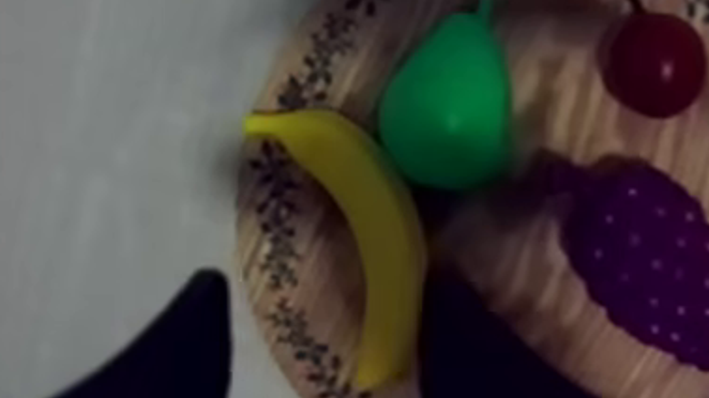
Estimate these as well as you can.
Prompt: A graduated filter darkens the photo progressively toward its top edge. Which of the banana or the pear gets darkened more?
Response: the pear

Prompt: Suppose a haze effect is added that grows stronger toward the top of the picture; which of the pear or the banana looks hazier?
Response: the pear

